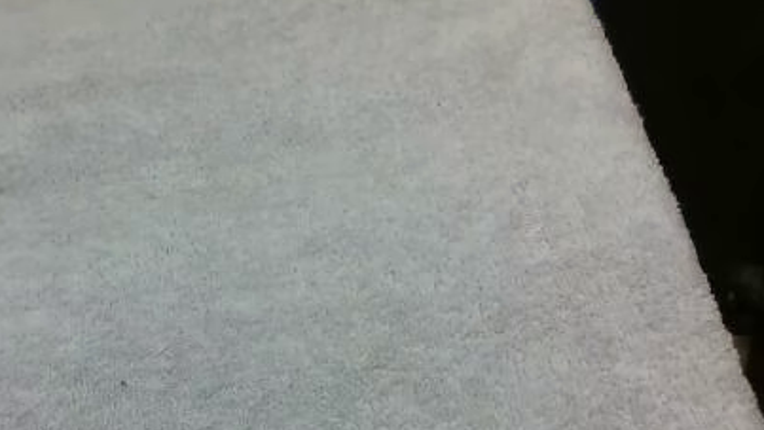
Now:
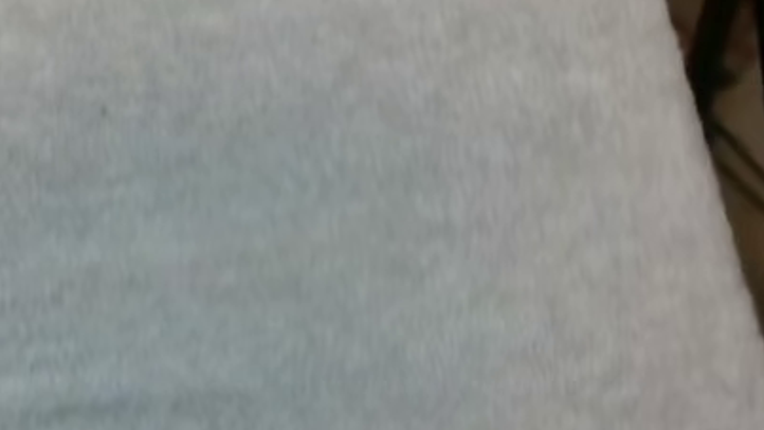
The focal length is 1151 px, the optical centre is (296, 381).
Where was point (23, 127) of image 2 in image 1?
[36, 397]
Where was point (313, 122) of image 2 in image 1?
[343, 401]
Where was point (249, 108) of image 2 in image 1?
[275, 386]
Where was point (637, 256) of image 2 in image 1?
out of view
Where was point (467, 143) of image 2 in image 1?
[509, 427]
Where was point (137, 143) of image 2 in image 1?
[153, 415]
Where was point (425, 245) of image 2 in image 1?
out of view
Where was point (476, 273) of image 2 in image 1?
out of view
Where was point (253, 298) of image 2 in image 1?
out of view
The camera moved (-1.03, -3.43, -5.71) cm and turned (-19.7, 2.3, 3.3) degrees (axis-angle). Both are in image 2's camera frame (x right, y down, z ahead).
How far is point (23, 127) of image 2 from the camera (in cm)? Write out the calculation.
In image 1: (36, 397)
Lens distortion: small
Corrected for the turn = (36, 397) rotated by (19.7, -2.3, -3.3) degrees = (-40, 3)
Disparity in y = 3 - 127 = -124 px
Pixels from centre = 3 - 381 = -378 px
Depth = (focal length * move down - pixels from centre * move ahead) / disparity = (1151 * (-3.43) - (-378) * (-5.71)) / (-124) = (-3947.93 - 2158.38) / (-124) = -6106.31 / (-124) = 49.2 cm
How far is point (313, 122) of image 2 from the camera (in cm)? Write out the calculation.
In image 1: (343, 401)
Lens distortion: small
Corrected for the turn = (343, 401) rotated by (19.7, -2.3, -3.3) degrees = (287, -10)
Disparity in y = -10 - 122 = -132 px
Pixels from centre = -10 - 381 = -391 px
Depth = (focal length * move down - pixels from centre * move ahead) / disparity = (1151 * (-3.43) - (-391) * (-5.71)) / (-132) = (-3947.93 - 2232.61) / (-132) = -6180.54 / (-132) = 46.8 cm
